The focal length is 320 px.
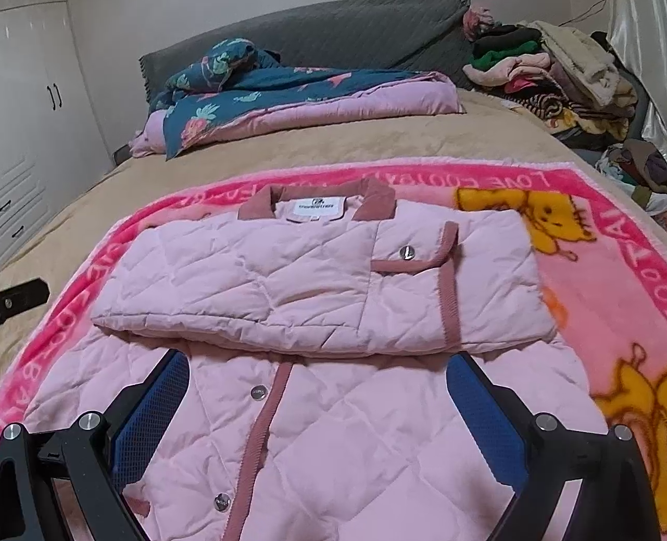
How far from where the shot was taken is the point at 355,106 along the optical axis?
3.474 feet

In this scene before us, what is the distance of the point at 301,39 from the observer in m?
1.533

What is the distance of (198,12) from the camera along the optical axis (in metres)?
1.527

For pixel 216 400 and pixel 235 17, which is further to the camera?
pixel 235 17

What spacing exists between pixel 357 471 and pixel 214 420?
120 mm

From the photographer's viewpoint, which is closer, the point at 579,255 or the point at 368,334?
the point at 368,334

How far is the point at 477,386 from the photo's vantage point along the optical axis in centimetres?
8.8

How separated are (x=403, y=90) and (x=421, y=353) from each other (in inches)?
43.76

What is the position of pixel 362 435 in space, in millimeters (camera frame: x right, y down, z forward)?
(21, 115, 202)

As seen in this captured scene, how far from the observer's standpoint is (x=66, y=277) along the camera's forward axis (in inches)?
21.14

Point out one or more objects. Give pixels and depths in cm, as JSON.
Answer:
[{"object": "grey headboard", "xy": [321, 34], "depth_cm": 151.1}, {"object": "folded floral quilt", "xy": [279, 96], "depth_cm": 113.6}]

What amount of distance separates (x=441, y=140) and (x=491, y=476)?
0.828 metres

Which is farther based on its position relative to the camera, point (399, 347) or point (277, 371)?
point (277, 371)

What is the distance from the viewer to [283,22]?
1.488m

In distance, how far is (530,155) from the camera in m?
0.644

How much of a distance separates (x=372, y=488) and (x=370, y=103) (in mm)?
1164

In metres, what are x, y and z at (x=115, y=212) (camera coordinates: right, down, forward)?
(-0.658, -0.175, 0.797)

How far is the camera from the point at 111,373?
0.867ft
